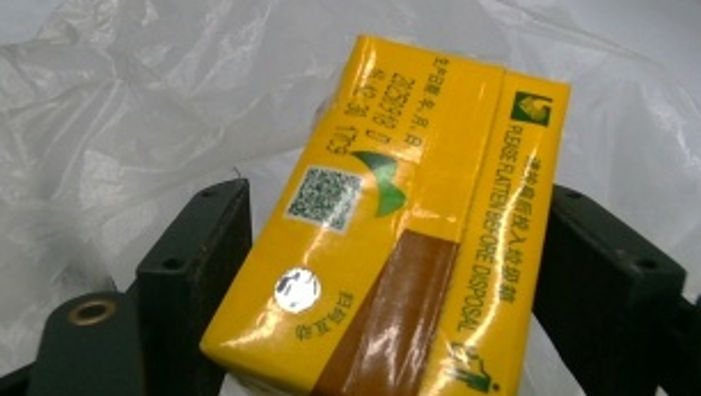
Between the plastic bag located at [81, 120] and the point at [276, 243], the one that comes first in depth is the point at [276, 243].
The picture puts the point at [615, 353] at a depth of seventy-one millimetres.
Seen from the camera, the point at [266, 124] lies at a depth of two hundred fourteen millimetres.
